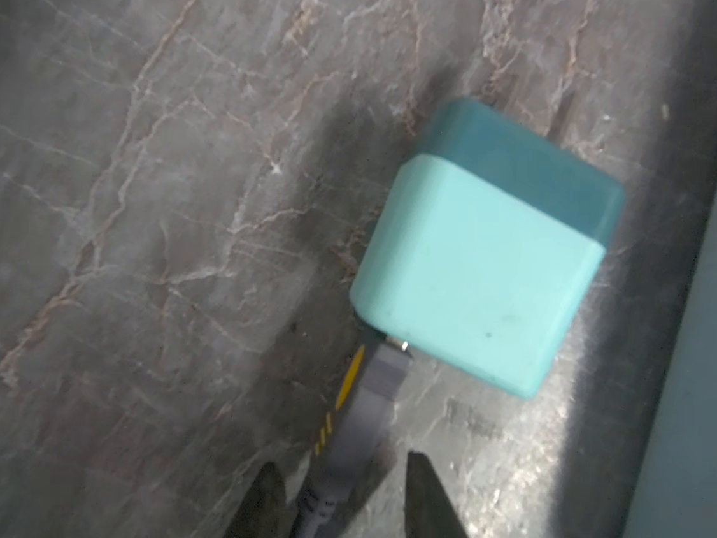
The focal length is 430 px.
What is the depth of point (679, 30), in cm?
11.5
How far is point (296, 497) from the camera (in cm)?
10.2
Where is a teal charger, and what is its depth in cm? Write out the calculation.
Position in the image: (498, 218)
Opposite edges: (388, 197), (585, 291)
Span in pixels = √((585 - 388)² + (291 - 197)²) = 218 px
Actual span ≈ 4.3 cm
Depth = focal length × actual span / span in pixels = 430 × 4.3 / 218 = 8.5 cm
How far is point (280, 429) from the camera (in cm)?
10.2
